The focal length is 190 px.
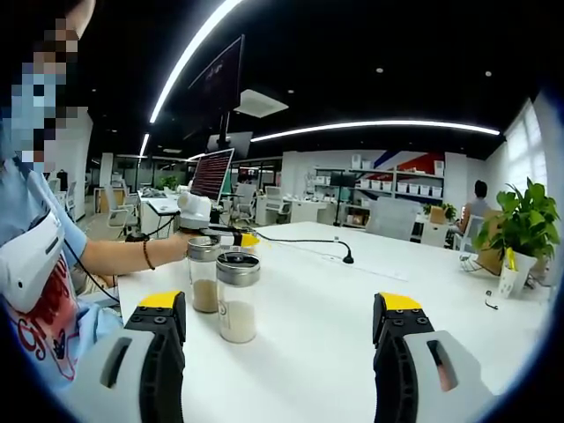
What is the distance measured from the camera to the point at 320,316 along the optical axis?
28.9 centimetres

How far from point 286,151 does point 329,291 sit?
19.336 ft

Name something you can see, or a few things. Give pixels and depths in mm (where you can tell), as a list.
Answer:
- potted plant (522, 224)
- person (56, 308)
- laptop (211, 173): 808 mm

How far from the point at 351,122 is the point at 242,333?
4.068 metres

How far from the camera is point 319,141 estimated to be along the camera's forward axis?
5.458 metres

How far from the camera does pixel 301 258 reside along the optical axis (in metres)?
0.590

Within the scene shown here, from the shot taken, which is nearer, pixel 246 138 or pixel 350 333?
pixel 350 333

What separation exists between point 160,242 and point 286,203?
12.221 feet

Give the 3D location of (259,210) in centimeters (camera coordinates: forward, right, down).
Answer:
(432.9, -47.9, -2.5)

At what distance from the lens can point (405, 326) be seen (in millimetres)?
60

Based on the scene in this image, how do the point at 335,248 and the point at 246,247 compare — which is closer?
the point at 246,247

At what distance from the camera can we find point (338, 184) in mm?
4005

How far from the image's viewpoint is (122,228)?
190.4cm

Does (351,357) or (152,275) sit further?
(152,275)

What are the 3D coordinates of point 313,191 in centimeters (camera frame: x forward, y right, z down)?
(583.2, 105.2, -62.1)

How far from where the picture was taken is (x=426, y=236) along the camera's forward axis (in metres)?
2.112

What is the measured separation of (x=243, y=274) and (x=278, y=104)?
352.7 centimetres

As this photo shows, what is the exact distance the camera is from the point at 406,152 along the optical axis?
414.4 centimetres
